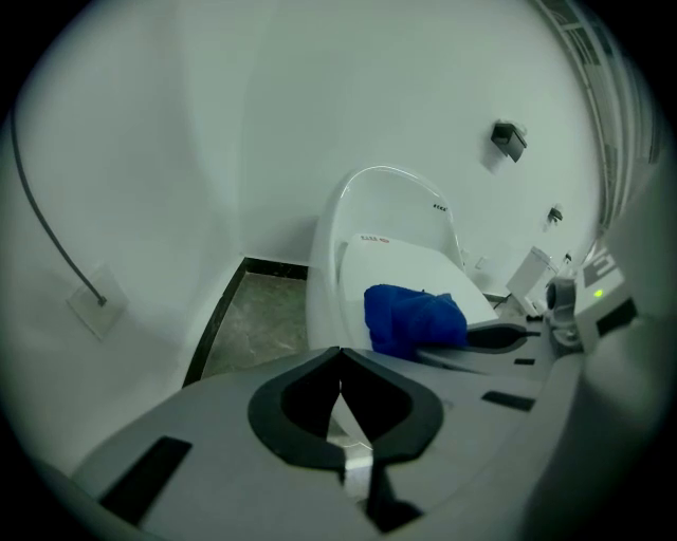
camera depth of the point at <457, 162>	54.3 cm.
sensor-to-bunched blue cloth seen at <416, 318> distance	12.1 cm.
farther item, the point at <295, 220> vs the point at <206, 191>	The point at <295, 220>.
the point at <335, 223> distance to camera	30.9 cm.
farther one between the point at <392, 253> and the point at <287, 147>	The point at <287, 147>.
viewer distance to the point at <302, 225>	68.3 cm.
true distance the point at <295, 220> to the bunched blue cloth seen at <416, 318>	65.3 cm.
